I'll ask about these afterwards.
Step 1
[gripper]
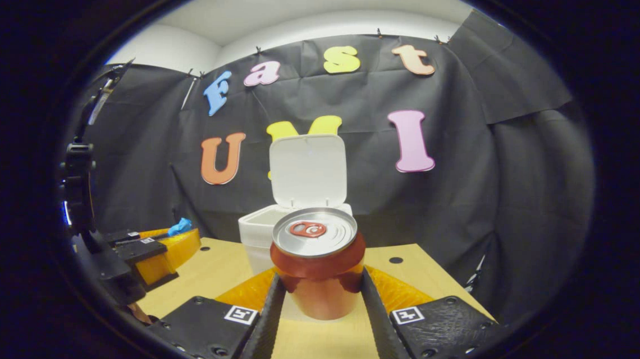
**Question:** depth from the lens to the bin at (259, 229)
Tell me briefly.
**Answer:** 25.7 centimeters or so.

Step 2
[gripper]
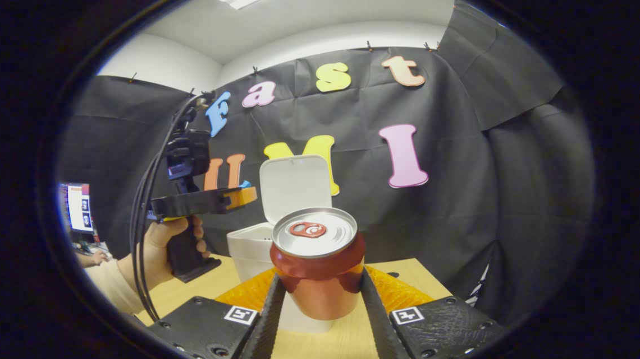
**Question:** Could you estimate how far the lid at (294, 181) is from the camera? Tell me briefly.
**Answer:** About 46.3 centimeters.

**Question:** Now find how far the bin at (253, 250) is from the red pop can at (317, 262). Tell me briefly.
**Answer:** 23.0 centimeters

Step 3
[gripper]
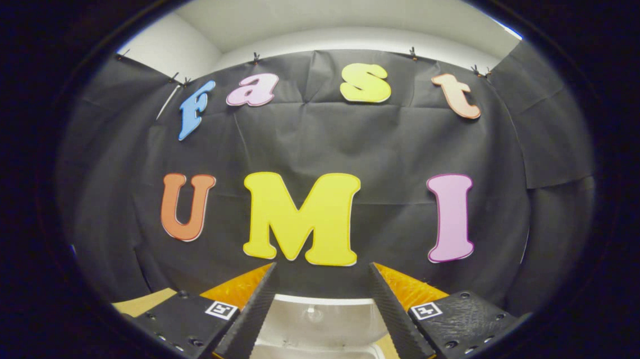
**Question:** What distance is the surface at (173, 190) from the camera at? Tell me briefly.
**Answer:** About 55.3 centimeters.

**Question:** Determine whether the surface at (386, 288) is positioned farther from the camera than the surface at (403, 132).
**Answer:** no

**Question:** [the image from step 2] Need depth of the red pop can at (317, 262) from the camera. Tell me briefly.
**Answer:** Roughly 8.4 centimeters.

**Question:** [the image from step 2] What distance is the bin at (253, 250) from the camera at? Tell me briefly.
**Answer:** Around 26.5 centimeters.

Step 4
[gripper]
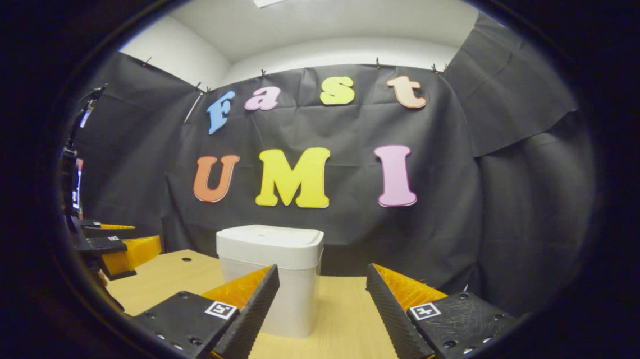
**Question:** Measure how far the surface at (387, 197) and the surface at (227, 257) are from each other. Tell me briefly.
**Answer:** That's roughly 62.6 centimeters.

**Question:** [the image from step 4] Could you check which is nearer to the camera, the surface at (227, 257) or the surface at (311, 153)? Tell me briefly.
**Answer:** It looks like the surface at (227, 257) is nearer.

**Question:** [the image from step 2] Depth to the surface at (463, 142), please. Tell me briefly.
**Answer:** That's 58.3 centimeters.

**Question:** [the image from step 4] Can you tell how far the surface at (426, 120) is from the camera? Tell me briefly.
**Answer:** Roughly 71.5 centimeters from the viewpoint.

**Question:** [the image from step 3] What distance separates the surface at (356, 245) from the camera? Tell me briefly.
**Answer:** Looks like 45.9 centimeters.

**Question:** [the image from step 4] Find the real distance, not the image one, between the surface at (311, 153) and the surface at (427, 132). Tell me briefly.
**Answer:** ~56.5 centimeters

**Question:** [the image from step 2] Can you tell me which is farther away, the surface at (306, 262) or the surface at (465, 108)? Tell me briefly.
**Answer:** It would be the surface at (465, 108).

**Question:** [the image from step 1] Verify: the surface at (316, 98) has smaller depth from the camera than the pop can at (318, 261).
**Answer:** no

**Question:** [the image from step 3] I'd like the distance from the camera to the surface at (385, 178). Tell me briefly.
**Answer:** Estimated at 49.6 centimeters.

